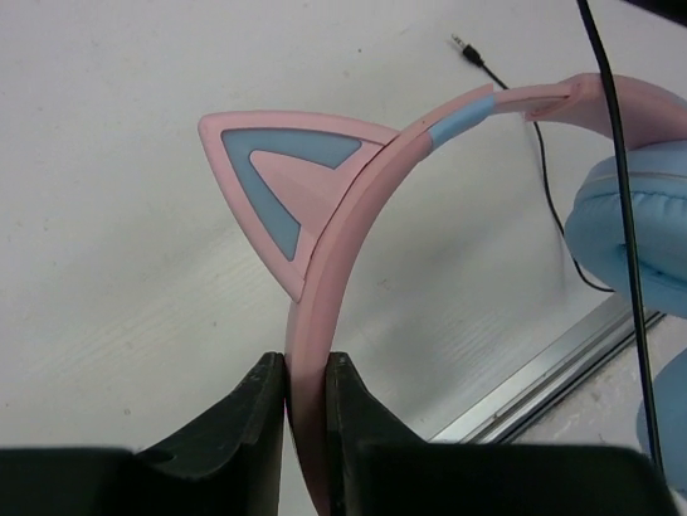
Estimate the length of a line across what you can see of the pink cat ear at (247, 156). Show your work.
True span: about 4.1 cm
Edge pixels: (199, 128), (335, 209)
Span in the image = sqrt((335 - 199)^2 + (209 - 128)^2) = 158 px
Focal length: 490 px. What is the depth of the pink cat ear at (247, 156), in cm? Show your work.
Depth = focal length * true span / span in the image = 490 * 4.1 / 158 = 12.7 cm
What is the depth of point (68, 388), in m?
0.339
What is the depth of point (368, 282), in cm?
37.0
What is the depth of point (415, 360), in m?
0.368
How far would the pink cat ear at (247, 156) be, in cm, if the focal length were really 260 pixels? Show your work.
Depth = focal length * true span / span in the image = 260 * 4.1 / 158 = 6.7 cm
